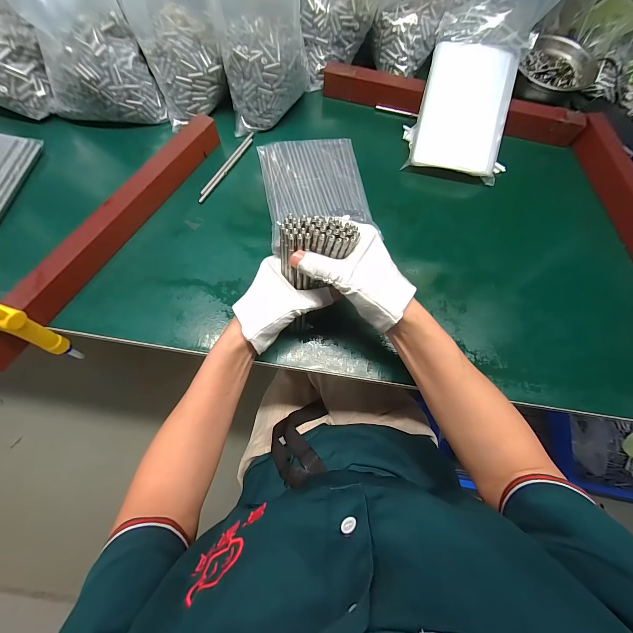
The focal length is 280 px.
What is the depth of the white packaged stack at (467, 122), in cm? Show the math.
Edges: (474, 43), (451, 170)
True size ≈ 18.3 cm
Size in the image = √((474 − 451)² + (170 − 43)²) = 129 px
Depth = focal length × true size ÷ size in the image = 280 × 18.3 ÷ 129 = 39.7 cm
